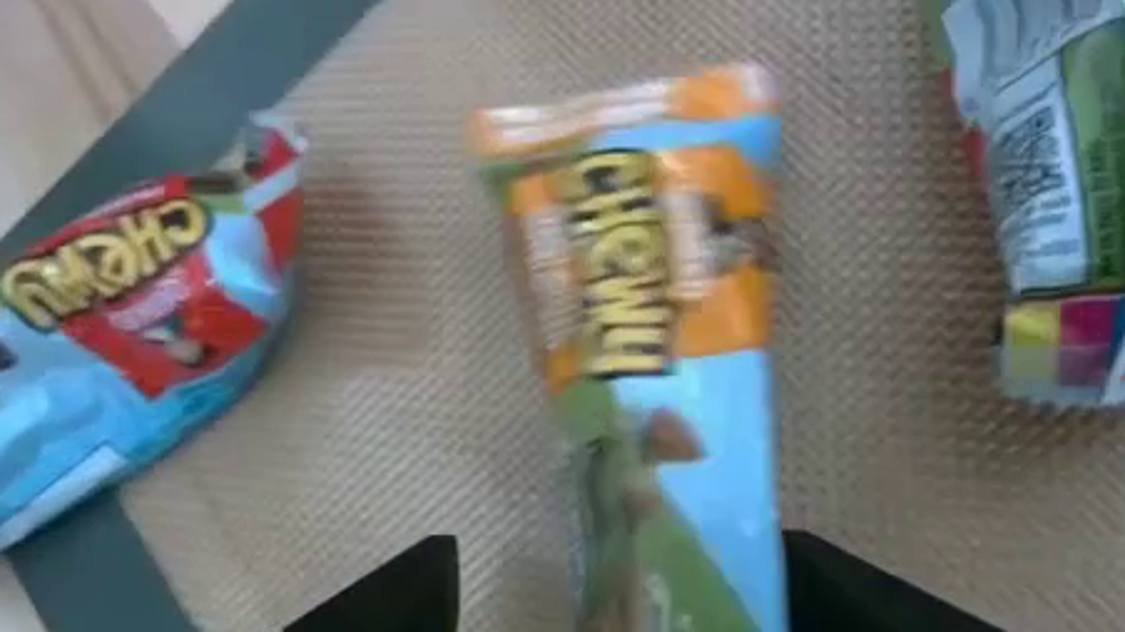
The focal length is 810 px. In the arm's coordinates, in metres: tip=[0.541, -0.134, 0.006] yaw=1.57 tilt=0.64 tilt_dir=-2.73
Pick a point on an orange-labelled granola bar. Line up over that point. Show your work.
Orange-labelled granola bar: at (655, 451)
Going straight down, the gripper lands at: (623, 575)
Gap right in the picture ≈ 0.008 m
Gap up in the picture ≈ 0.013 m
Picture right, in the arm's axes = (cos(yaw), sin(yaw)) = (cos(1.57), sin(1.57)) = (0.001, 1.000)
Picture up, in the arm's axes = (-sin(yaw), cos(yaw)) = (-1.000, 0.001)
Move = gap right × picture right + gap up × picture up = 0.008 × (0.001, 1.000) + 0.013 × (-1.000, 0.001) = (-0.013, 0.008) m
New position = tip + move = (0.541, -0.134) + (-0.013, 0.008) = (0.528, -0.126) m
Length of the move = √((-0.013)² + 0.008²) = 0.015 m
Lined up already (within 0.02 m)? 0.015 < 0.02, so yes
